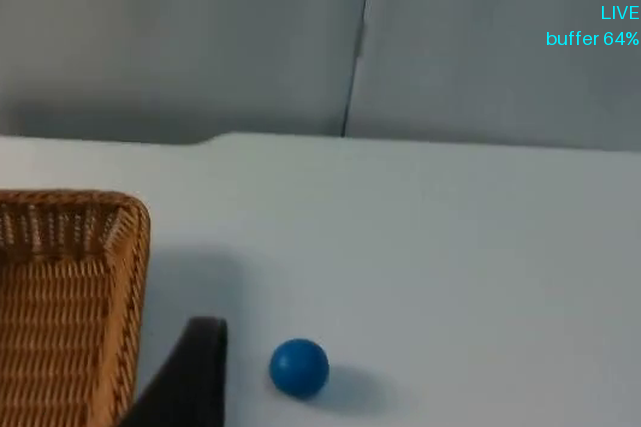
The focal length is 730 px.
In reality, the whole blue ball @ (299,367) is 0.04 m wide.
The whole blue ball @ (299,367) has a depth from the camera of 0.52 m.
